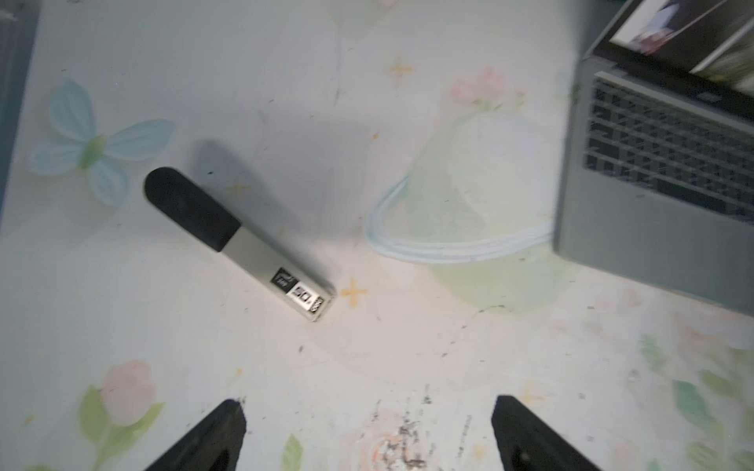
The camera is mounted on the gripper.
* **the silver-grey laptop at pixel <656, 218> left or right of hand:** right
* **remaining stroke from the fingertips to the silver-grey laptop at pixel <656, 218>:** 194 millimeters
